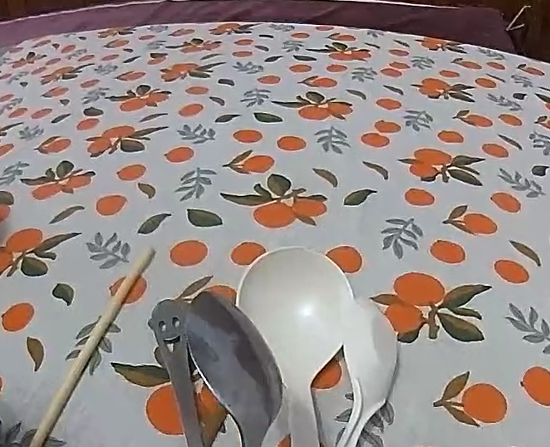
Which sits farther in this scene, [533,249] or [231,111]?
[231,111]

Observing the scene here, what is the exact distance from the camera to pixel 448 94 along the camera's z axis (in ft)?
1.484

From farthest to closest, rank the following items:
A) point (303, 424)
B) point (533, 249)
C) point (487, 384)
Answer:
point (533, 249)
point (487, 384)
point (303, 424)

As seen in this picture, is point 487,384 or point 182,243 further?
point 182,243

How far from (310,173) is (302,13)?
79.3 cm

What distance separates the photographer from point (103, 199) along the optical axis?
0.339 metres

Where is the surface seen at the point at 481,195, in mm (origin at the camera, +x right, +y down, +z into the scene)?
(139, -24, 329)

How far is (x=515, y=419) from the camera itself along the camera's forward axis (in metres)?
0.201

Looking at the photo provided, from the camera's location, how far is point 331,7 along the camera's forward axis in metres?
1.052

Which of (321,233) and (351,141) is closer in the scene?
(321,233)

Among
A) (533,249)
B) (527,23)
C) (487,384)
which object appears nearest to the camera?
(487,384)

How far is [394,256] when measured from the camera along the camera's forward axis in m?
0.283

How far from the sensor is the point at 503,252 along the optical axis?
11.22 inches

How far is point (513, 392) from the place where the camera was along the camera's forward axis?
0.696 ft

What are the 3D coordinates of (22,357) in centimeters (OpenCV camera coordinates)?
(-13.3, 6.5, 24.0)

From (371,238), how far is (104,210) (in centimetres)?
17.3

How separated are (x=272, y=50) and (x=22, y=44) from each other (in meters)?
0.413

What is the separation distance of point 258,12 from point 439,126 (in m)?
0.758

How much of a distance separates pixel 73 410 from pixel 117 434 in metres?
0.027

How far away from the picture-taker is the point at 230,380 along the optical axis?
138 millimetres

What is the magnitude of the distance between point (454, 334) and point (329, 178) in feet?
0.471

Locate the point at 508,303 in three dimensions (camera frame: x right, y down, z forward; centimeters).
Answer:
(12.6, 3.7, 25.4)

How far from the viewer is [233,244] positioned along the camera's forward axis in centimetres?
29.7
